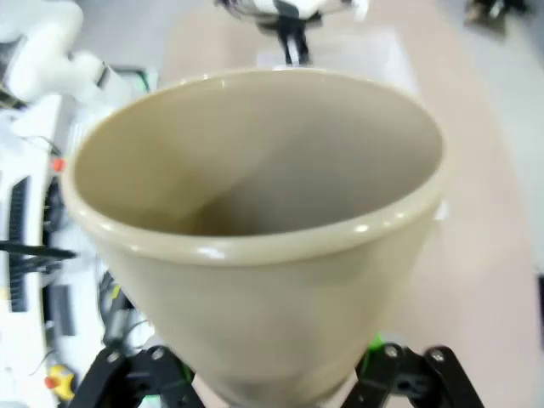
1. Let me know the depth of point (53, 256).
559 mm.
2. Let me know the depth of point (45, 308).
724 mm.
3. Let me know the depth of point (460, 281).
352 mm.
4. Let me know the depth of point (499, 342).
316 mm.
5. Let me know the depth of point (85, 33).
2191 mm.
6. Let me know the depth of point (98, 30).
2119 mm.
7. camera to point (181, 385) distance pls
79 mm.
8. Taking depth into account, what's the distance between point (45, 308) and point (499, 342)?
1100 mm.
